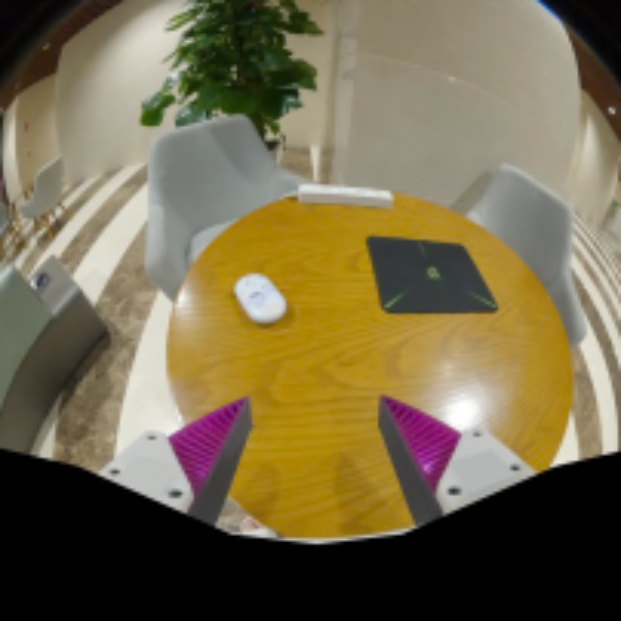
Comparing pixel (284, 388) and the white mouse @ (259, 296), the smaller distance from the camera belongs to pixel (284, 388).
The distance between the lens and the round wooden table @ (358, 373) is 34.5 centimetres.
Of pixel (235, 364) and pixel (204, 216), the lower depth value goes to pixel (235, 364).
